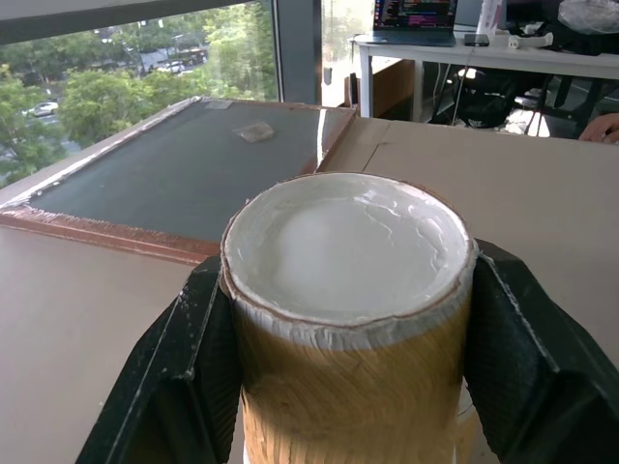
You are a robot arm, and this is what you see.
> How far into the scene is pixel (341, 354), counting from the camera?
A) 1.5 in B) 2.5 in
B
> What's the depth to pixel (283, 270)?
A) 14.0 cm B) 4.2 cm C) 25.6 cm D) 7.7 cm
D
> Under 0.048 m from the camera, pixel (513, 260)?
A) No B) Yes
A
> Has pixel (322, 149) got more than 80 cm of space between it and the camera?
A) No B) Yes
A
